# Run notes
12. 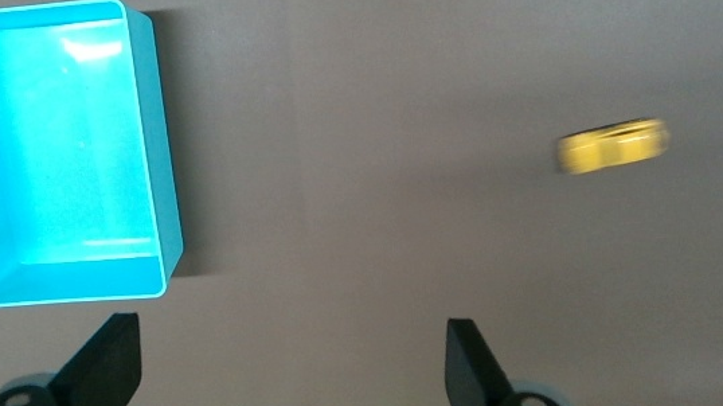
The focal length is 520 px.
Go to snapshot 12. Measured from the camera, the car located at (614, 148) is 600mm away.
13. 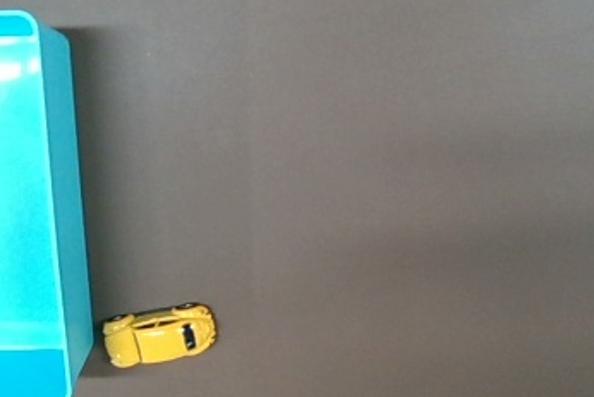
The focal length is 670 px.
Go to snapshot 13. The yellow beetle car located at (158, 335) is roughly 49mm across.
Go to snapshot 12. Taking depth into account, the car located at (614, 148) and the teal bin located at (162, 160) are 529mm apart.
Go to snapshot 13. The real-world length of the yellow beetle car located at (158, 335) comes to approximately 108mm.
